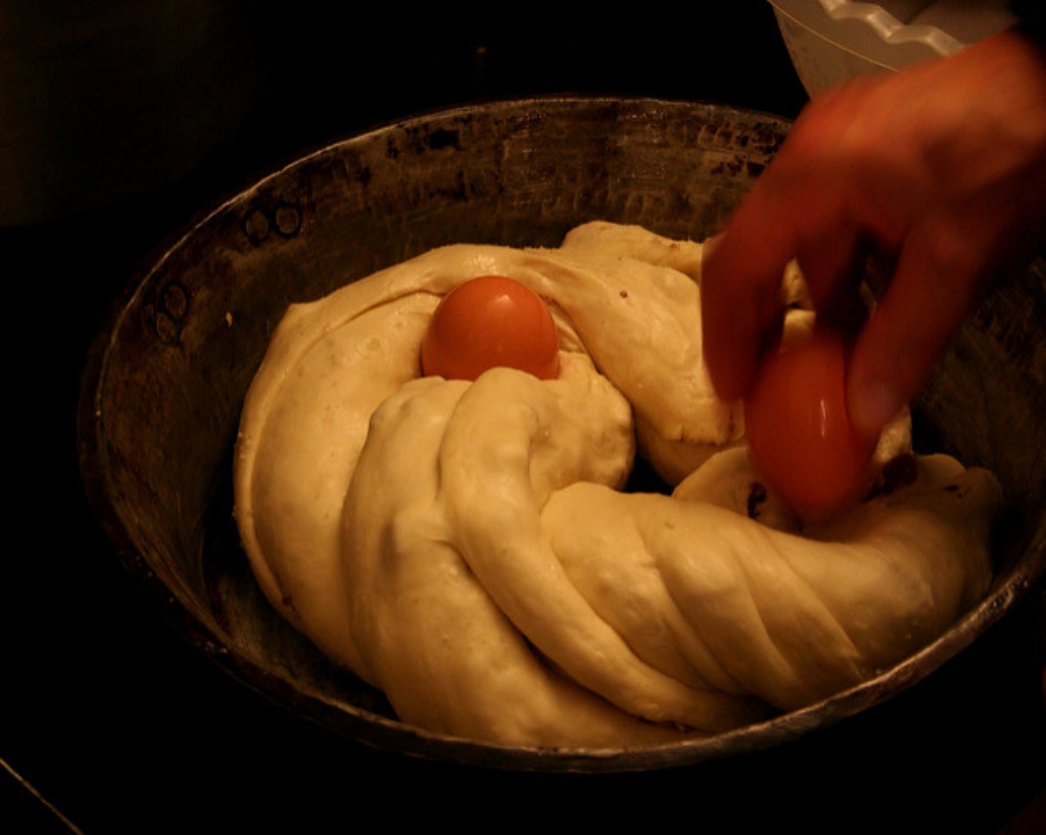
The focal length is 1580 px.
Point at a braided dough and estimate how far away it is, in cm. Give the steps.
Pixel: (554, 530)
Edge pixels: (241, 432), (966, 608)
Size in the image = sqrt((966 - 241)^2 + (608 - 432)^2) = 746 px
Actual size: about 23.9 cm
Distance = focal length * actual size / size in the image = 1580 * 23.9 / 746 = 50.6 cm
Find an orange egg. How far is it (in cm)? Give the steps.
Pixel: (808, 428)
Edge pixels: (795, 345), (822, 520)
Size in the image = sqrt((822 - 795)^2 + (520 - 345)^2) = 177 px
Actual size: about 5.5 cm
Distance = focal length * actual size / size in the image = 1580 * 5.5 / 177 = 49.1 cm
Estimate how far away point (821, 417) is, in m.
0.481
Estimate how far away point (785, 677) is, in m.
0.479
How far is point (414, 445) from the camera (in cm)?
51.6
